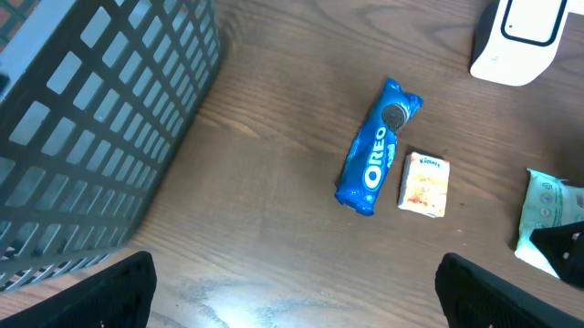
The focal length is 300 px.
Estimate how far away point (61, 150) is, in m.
0.201
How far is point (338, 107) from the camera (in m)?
0.437
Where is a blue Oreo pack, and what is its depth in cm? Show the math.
Position in the image: (371, 154)
Edges: (350, 206), (402, 91)
Size in the image = sqrt((402 - 350)^2 + (206 - 91)^2) = 126 px
Physical size ≈ 17.7 cm
Depth = focal length * physical size / size in the image = 300 * 17.7 / 126 = 42.1 cm
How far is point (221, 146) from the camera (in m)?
0.421
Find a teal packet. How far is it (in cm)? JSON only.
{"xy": [554, 199], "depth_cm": 39.3}
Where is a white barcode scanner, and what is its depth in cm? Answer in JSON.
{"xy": [520, 27], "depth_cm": 39.2}
